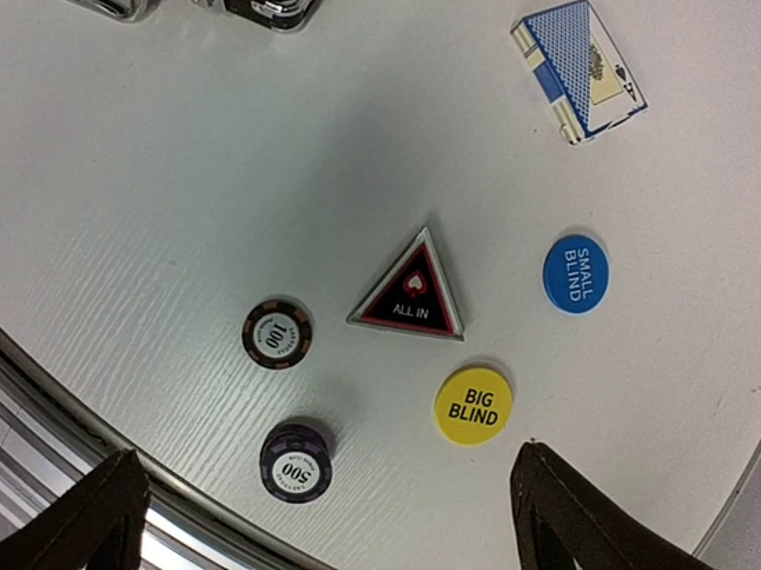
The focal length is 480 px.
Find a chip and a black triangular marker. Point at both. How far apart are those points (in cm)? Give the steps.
Chip: at (276, 331), depth ≈ 26.7 cm
Black triangular marker: at (412, 300), depth ≈ 26.8 cm
Difference in the image plane ≈ 7.9 cm
Depth difference = 26.8 - 26.7 = 0.1 cm
Straight-line distance = √(difference in the image plane² + depth difference²) = √(7.9² + 0.1²) = 7.9 cm
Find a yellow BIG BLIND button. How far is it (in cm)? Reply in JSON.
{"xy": [473, 403], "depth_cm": 26.8}
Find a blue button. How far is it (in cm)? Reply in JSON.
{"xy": [578, 269], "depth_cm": 27.8}
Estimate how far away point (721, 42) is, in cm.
30.8
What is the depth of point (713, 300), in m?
0.289
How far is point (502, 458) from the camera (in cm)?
27.2
